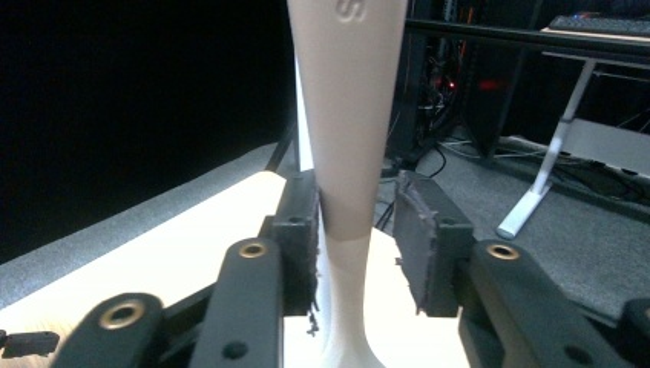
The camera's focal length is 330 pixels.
So how far is the handle at x=348, y=115 from the spot at pixel x=345, y=287, in centimeters? Reply in plain English.
Best guess: 6 cm.
camera to the handle at x=348, y=115 distance pls
Use centimeters. Reply in plain English.
Roughly 7 cm.
Camera-to-spot at pixel x=440, y=178 range, in centimeters? Reply in plain English.
About 166 cm from the camera.
The spot at pixel x=583, y=178 — depth, in centimeters? Reply in plain English.
Maybe 159 cm.
How far does the camera sit from the spot at pixel x=55, y=39, in centimeters? Reply in plain English.
100 cm.
How much distance separates the camera from the spot at pixel x=529, y=131, in centimeters? Reply in plain English.
Depth: 184 cm.
Determine the distance from the spot at pixel x=55, y=39 to the spot at pixel x=361, y=45. Use centimeters. Reply in plain English.
The distance is about 132 cm.
